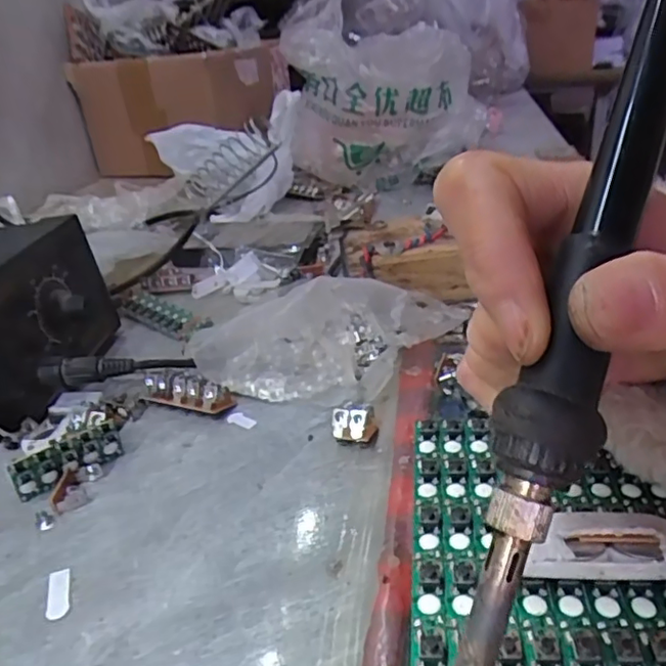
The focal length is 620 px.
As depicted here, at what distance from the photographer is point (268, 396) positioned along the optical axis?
344 millimetres

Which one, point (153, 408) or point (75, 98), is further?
point (75, 98)

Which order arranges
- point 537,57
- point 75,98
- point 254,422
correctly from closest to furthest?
point 254,422, point 75,98, point 537,57

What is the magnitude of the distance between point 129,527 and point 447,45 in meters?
0.537

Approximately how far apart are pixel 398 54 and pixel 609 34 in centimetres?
127.9

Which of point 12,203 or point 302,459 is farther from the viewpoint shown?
point 12,203

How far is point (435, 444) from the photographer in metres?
0.227

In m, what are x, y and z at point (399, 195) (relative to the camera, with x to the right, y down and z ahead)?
(0.075, -0.154, 0.692)

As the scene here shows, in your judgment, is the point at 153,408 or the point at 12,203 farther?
the point at 12,203

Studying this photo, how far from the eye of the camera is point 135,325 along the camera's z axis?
43.8 centimetres

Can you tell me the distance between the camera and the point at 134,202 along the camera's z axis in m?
0.612

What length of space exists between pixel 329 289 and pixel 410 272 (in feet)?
0.306

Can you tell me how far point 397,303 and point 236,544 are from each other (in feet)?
0.503

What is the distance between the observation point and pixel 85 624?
0.232 m

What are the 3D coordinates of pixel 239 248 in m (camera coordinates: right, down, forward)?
(-0.075, -0.069, 0.515)

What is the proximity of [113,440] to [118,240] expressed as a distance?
23.9cm

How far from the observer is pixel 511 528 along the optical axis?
0.410 ft

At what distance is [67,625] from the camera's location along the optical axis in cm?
23.3

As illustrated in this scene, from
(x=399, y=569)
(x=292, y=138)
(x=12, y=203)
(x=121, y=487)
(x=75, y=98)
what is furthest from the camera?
(x=75, y=98)

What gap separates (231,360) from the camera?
0.370 m

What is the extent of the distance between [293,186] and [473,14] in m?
0.818

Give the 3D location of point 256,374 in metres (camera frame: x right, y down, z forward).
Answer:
(-0.042, 0.023, 0.353)

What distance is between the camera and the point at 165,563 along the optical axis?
0.254m
